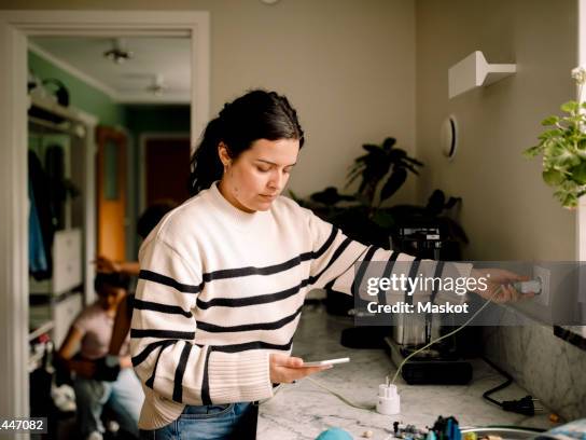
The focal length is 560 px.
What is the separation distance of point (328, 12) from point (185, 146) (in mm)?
5454

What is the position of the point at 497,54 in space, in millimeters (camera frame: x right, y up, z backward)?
(569, 461, -1567)

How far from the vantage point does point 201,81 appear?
2.40 meters

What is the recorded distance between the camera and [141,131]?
7.58m

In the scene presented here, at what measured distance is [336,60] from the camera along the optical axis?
2462mm

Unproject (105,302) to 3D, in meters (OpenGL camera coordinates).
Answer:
(-1.01, -0.44, -3.04)

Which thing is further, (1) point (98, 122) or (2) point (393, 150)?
(1) point (98, 122)

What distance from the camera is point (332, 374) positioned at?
1496 millimetres

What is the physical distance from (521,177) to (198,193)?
2.63ft

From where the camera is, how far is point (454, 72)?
5.41 feet

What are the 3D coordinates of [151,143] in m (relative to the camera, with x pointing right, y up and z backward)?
(-1.92, 1.03, -7.62)

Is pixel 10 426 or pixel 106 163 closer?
pixel 10 426

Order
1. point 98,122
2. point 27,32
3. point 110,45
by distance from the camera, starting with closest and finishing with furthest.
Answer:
point 27,32 < point 110,45 < point 98,122

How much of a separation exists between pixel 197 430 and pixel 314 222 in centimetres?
56

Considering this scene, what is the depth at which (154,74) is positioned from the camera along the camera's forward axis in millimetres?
5615

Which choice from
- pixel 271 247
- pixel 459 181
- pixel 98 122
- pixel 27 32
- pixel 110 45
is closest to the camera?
pixel 271 247

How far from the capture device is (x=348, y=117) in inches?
97.4

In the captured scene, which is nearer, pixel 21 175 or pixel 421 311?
pixel 421 311

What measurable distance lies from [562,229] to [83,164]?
15.6ft

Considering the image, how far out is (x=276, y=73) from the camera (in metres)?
2.45

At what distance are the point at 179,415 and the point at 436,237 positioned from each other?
762 mm

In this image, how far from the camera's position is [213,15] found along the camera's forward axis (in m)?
2.43

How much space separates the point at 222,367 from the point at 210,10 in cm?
181
